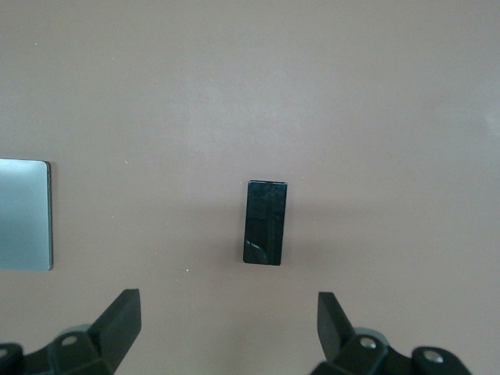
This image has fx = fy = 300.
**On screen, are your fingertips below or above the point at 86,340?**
above

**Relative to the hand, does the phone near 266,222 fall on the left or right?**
right

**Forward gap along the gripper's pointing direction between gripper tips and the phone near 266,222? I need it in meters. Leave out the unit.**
0.392

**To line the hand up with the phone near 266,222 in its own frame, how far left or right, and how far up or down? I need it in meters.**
right 0.040 and down 0.048

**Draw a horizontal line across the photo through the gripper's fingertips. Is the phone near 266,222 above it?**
yes

